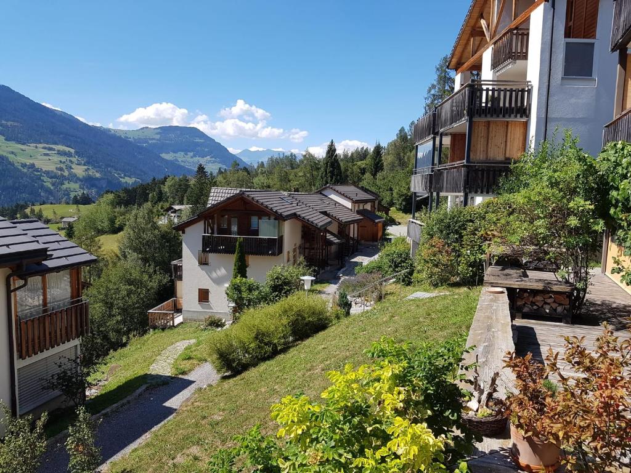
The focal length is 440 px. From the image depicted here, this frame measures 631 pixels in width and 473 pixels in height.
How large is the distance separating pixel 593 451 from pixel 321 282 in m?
23.7

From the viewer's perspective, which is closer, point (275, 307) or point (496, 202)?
point (496, 202)

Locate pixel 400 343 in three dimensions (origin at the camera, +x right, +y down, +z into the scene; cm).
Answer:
(193, 242, 1005)

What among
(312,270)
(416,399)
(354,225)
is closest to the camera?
(416,399)

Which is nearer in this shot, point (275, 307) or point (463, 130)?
point (275, 307)

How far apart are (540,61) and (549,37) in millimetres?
807

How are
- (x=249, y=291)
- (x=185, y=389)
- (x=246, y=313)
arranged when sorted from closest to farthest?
(x=185, y=389) < (x=246, y=313) < (x=249, y=291)

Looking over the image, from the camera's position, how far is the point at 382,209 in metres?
58.3

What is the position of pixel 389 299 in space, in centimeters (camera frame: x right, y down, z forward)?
(280, 240, 1692)

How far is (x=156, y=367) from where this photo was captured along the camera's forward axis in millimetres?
16938

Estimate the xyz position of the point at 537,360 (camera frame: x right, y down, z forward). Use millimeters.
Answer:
(3464, 1936, 6934)

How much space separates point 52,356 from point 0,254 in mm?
4001

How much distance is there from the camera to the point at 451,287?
15930mm

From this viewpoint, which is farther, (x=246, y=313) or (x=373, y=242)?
(x=373, y=242)

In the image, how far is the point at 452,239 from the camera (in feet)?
53.5

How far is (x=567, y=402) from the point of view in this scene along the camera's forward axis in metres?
3.25

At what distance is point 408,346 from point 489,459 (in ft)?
4.21

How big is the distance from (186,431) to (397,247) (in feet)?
57.5

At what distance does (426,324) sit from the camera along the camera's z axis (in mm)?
10859

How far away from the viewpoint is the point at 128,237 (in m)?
45.8

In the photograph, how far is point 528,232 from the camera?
9031 millimetres

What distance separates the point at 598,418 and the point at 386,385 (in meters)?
1.47

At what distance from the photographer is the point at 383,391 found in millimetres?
3543
